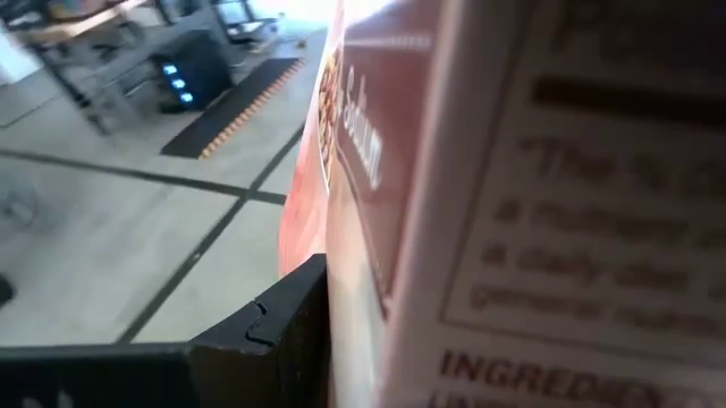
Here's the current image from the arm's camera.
Give me the depth of the spot at pixel (112, 235). Report lengths in feet. -> 7.0 ft.
What distance is the spot at pixel (236, 103) from the camera at, in feet? -> 10.4 ft.
The spot at pixel (92, 105) closer than 8.1 ft to the lens? -> No.
Estimate depth: the spot at pixel (262, 269). Report lengths in feet. -> 5.7 ft.
